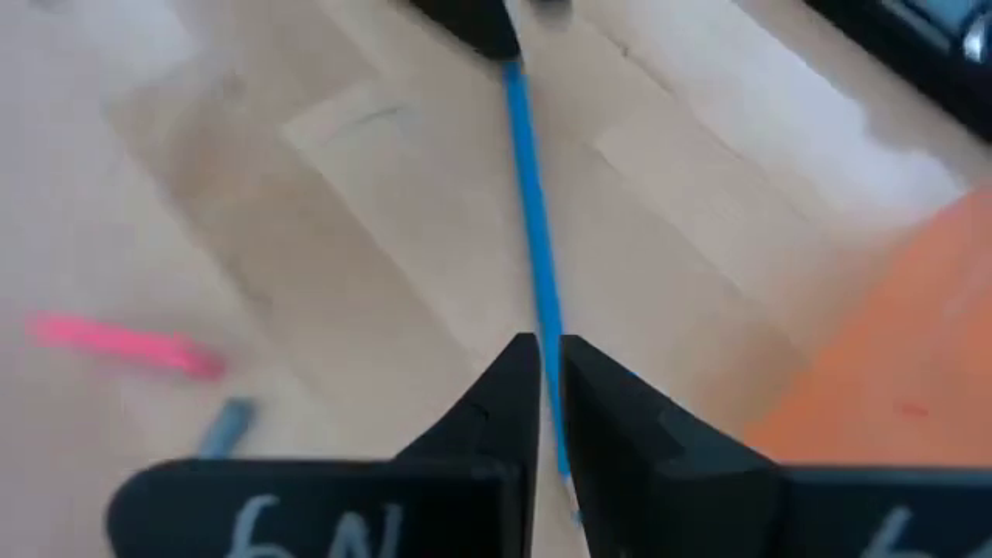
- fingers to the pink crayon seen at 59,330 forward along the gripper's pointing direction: 2 inches
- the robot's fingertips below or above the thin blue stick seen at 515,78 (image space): below
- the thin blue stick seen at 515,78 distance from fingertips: 6 inches
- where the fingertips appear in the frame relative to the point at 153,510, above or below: above
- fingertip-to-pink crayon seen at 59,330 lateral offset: 6 inches to the left
